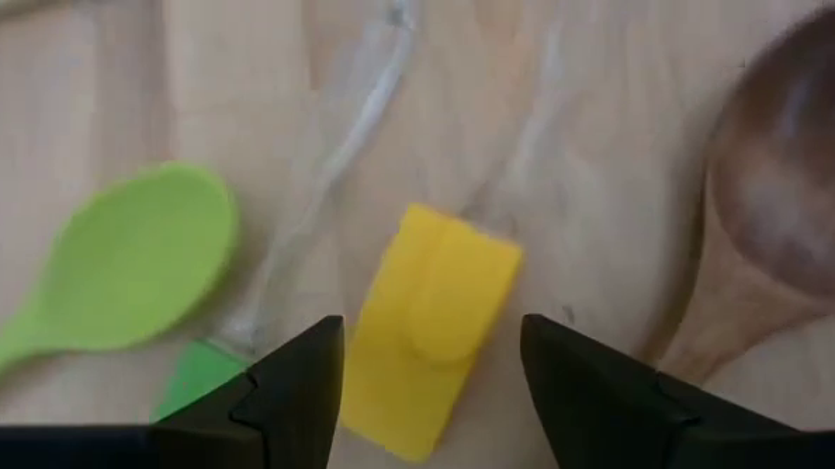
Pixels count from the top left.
Along the gripper's own axes, the wooden spoon located at (x=765, y=240) is offset from the fingertips by 2.8 inches to the right, 1.0 inches up and 0.2 inches back.
